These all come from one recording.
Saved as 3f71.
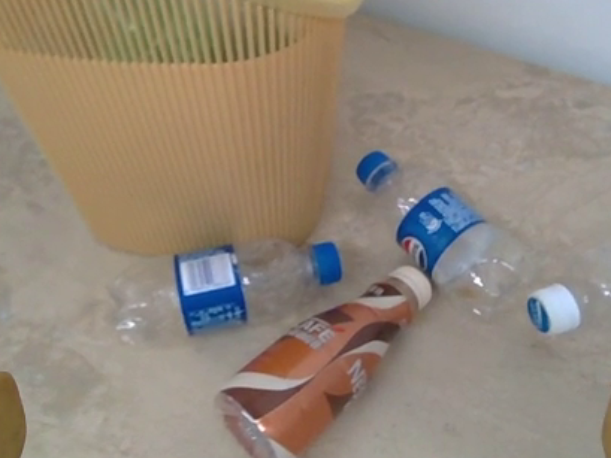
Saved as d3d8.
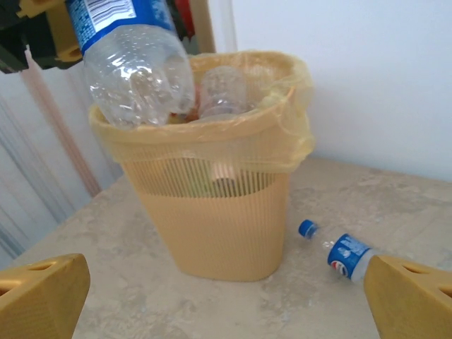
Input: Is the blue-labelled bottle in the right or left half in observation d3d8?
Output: Left
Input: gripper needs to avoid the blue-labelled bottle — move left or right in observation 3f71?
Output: Left
